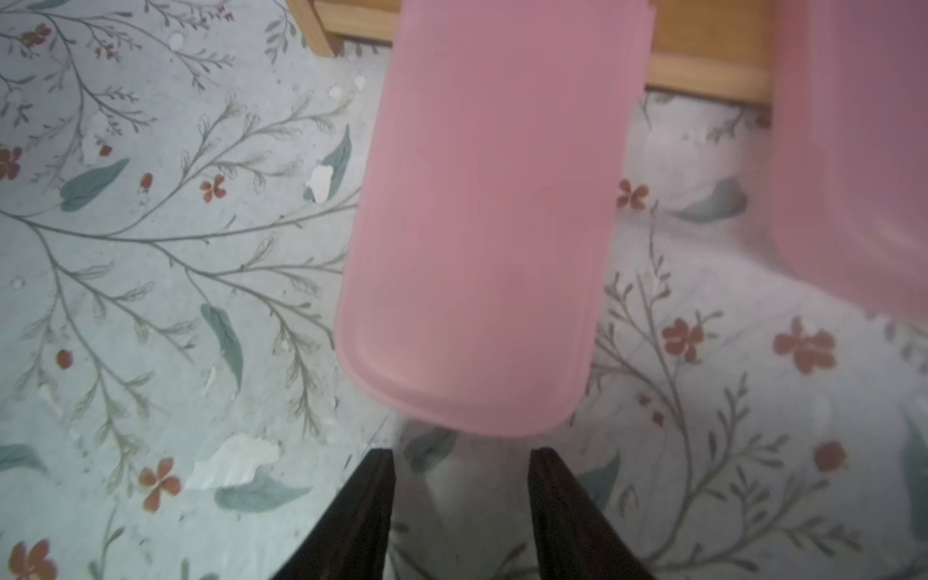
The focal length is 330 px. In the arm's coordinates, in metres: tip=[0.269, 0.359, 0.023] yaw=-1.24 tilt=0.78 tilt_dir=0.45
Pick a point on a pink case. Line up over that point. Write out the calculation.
Pink case: pixel (829, 152)
Where the gripper would land: (464, 466)
Offset right in the picture ~ 0.098 m
Offset up in the picture ~ 0.076 m
Picture right, in the arm's axes = (cos(yaw), sin(yaw)) = (cos(-1.24), sin(-1.24)) = (0.325, -0.946)
Picture up, in the arm's axes = (-sin(yaw), cos(yaw)) = (0.946, 0.325)
Move = offset right * picture right + offset up * picture up = 0.098 * (0.325, -0.946) + 0.076 * (0.946, 0.325) = (0.104, -0.068) m
New position = tip + move = (0.269, 0.359) + (0.104, -0.068) = (0.373, 0.291) m
Length of the move = sqrt(0.104**2 + (-0.068)**2) = 0.124 m
Lined up to begin with (within 0.02 m)? 0.124 >= 0.02, so no
